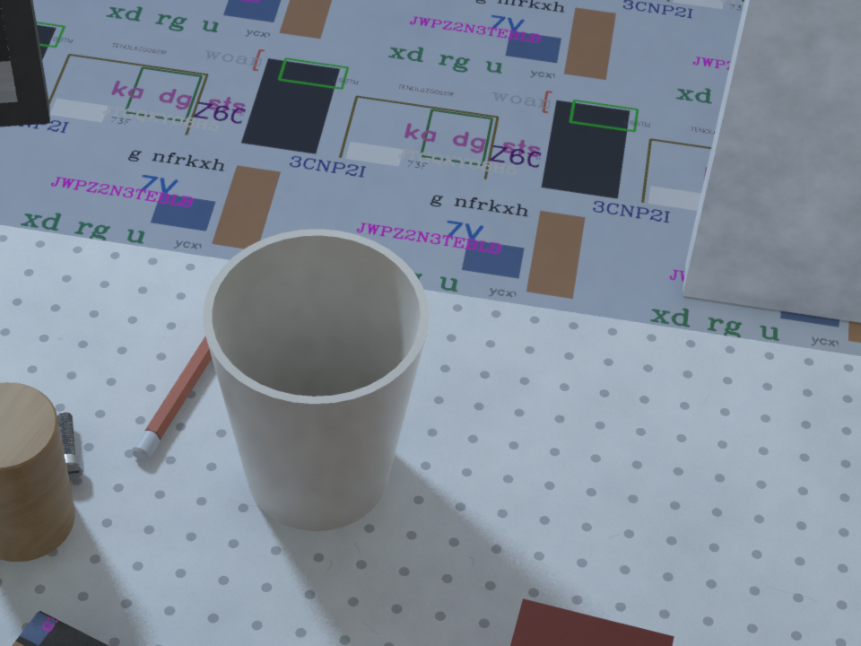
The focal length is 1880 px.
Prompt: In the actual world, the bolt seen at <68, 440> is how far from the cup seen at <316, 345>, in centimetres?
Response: 9.9

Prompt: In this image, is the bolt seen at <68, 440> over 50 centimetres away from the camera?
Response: yes

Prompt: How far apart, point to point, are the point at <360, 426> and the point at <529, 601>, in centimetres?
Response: 8.0

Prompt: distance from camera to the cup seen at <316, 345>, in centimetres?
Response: 68.8

